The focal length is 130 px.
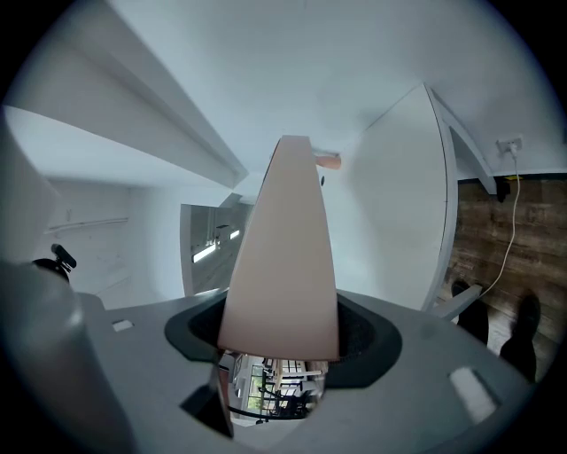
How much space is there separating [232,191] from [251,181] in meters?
0.210

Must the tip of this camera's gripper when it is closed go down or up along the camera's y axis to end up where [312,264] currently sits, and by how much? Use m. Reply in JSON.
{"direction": "up", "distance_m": 0.024}

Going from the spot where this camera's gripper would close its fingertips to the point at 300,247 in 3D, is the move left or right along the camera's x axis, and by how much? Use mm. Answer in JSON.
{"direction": "right", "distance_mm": 20}

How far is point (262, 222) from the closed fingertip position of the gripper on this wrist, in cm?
5.7

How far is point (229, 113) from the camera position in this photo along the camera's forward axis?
0.370m

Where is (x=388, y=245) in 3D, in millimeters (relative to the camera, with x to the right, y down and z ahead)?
(259, 48, 276)

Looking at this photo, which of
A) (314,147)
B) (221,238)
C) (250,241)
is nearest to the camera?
(250,241)

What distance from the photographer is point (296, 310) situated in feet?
0.247

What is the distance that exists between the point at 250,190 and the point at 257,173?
0.175 metres

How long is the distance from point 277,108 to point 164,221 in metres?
1.796

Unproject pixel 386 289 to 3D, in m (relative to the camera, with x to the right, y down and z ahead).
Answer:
(0.248, 0.153, 0.254)

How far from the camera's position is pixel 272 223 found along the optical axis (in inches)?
4.26

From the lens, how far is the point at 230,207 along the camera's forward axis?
1.620 metres

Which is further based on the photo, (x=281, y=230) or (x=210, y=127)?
(x=210, y=127)

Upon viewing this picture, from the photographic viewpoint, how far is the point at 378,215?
0.322 metres

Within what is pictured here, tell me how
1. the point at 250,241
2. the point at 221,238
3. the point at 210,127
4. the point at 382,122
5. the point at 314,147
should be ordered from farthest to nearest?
1. the point at 221,238
2. the point at 314,147
3. the point at 210,127
4. the point at 382,122
5. the point at 250,241

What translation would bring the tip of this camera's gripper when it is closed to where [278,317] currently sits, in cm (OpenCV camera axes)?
(0.4, 0.4, -3.4)

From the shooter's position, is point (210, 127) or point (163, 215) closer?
point (210, 127)

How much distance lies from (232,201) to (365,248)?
1.453 m

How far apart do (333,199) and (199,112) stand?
699mm

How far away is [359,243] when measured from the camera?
40.4 centimetres

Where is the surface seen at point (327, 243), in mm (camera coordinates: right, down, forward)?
(35, 14, 102)

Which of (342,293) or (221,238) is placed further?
(221,238)

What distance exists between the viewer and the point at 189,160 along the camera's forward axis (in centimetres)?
53.7

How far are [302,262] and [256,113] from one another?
509 mm

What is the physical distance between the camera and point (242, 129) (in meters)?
0.472

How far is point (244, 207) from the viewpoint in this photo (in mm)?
6500
